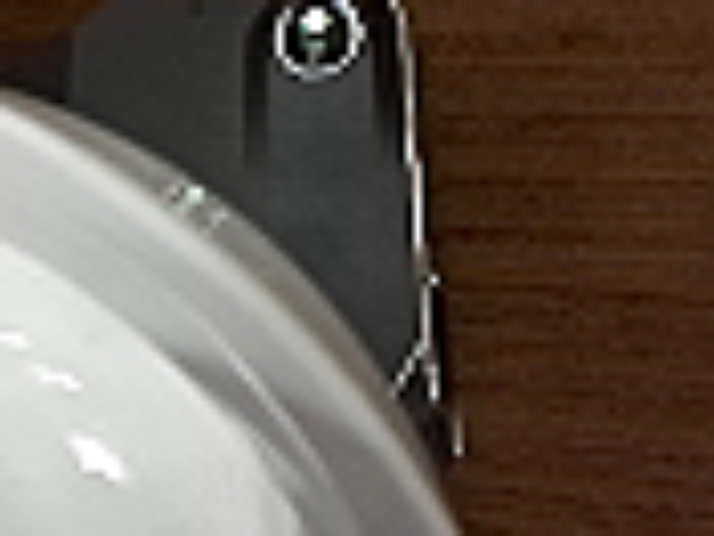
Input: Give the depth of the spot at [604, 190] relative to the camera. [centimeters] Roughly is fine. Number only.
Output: 61
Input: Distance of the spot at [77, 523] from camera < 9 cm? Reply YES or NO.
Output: NO.
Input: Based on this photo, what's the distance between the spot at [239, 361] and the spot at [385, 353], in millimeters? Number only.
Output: 358
